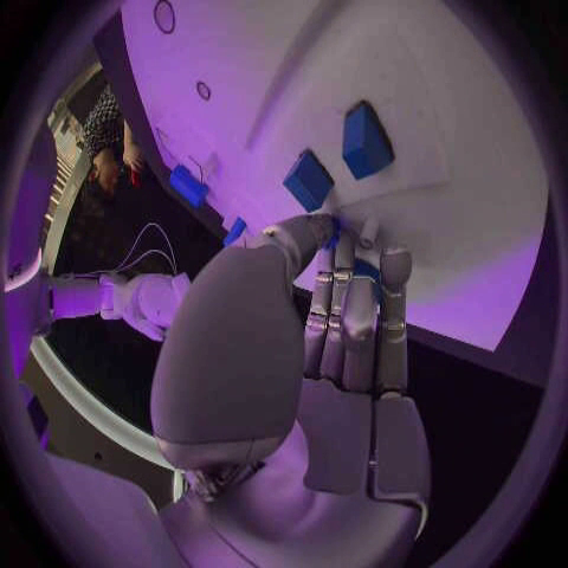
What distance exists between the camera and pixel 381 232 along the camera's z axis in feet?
0.294

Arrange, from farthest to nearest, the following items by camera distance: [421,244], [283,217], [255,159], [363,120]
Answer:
[283,217] > [255,159] > [421,244] > [363,120]

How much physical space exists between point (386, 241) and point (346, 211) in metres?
0.032

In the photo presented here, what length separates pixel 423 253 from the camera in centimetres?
7.7

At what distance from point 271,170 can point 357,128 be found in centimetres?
7.7

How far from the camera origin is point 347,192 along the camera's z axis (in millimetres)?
79

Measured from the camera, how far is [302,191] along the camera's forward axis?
7.4 cm

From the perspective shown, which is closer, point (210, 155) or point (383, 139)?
point (383, 139)

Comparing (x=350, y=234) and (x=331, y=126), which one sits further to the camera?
(x=350, y=234)

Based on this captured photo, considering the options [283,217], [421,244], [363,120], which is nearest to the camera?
[363,120]

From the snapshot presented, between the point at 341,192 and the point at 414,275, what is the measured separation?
0.076m

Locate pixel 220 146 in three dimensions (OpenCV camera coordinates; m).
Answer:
(-0.057, -0.095, 0.113)

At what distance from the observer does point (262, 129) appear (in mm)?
78

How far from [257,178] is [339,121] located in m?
0.089

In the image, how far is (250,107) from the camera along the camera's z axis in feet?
0.214

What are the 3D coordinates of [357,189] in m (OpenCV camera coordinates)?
(0.037, -0.039, 0.073)

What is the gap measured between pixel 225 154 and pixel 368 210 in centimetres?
12.4

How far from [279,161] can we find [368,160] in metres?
0.067

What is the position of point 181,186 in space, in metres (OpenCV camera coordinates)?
(-0.156, -0.115, 0.192)

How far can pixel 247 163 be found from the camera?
115mm

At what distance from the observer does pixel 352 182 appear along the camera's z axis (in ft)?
0.236

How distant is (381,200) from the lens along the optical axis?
0.072m

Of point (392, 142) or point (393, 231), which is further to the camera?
point (393, 231)
